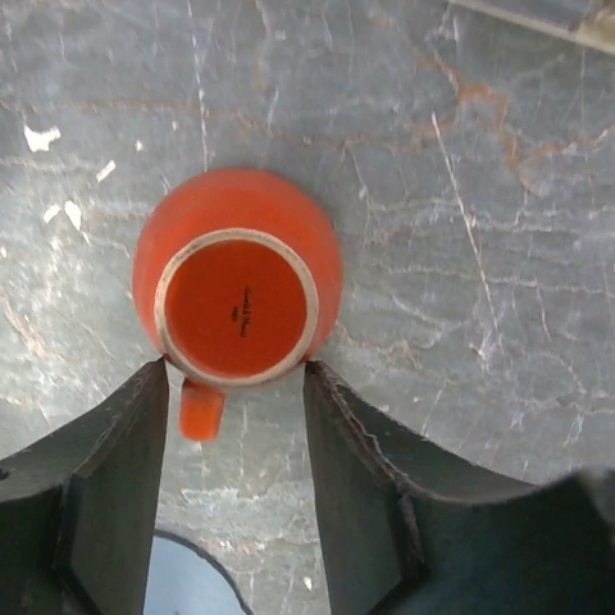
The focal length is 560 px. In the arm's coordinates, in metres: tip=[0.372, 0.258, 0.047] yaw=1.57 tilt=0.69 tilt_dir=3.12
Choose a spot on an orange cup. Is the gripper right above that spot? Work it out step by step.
Orange cup: at (237, 256)
Where the gripper would land: (234, 371)
Offset right in the image ~ 0.001 m
Offset up in the image ~ 0.033 m
Image right, in the arm's axes = (cos(yaw), sin(yaw)) = (cos(1.57), sin(1.57)) = (0.001, 1.000)
Image up, in the arm's axes = (-sin(yaw), cos(yaw)) = (-1.000, 0.001)
Move = offset right * image right + offset up * image up = 0.001 * (0.001, 1.000) + 0.033 * (-1.000, 0.001) = (-0.033, 0.001) m
Target = tip + move = (0.372, 0.258) + (-0.033, 0.001) = (0.339, 0.259) m
Distance to move = sqrt((-0.033)**2 + 0.001**2) = 0.033 m
Lined up (within 0.02 m)? 0.033 >= 0.02, so no
